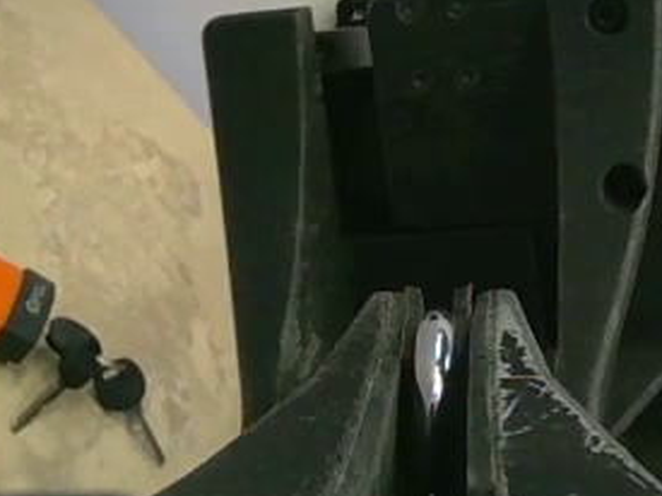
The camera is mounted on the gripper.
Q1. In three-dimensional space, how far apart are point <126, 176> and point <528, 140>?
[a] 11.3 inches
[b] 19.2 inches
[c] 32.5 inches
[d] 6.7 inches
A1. [b]

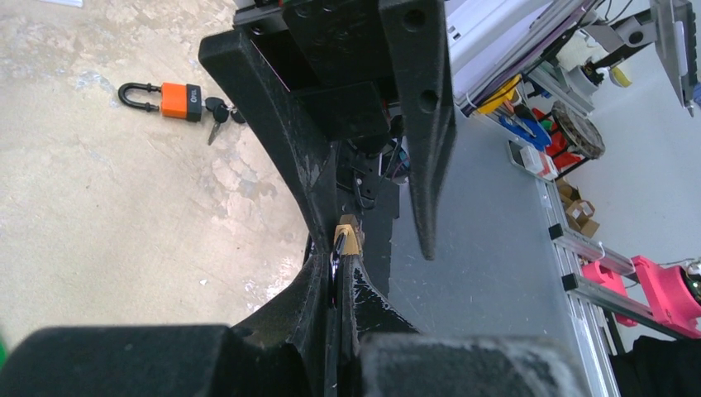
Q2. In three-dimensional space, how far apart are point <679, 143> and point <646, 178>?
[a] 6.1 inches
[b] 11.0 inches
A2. [b]

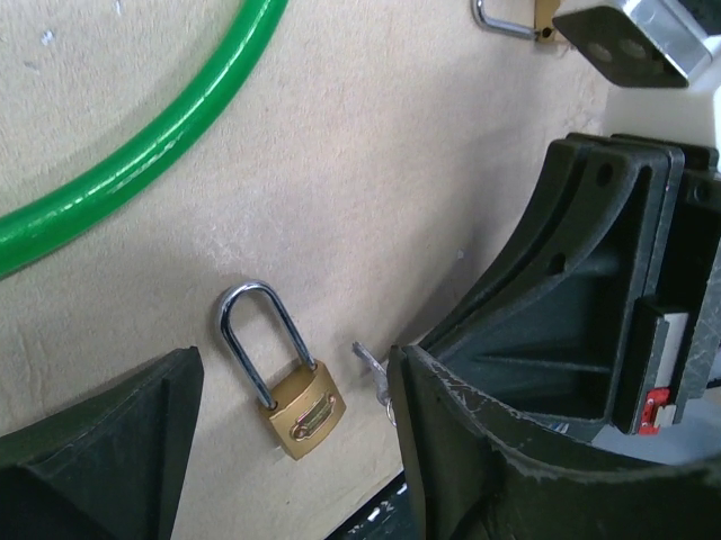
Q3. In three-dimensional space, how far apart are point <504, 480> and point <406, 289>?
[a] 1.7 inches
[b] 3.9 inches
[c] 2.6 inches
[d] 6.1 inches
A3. [d]

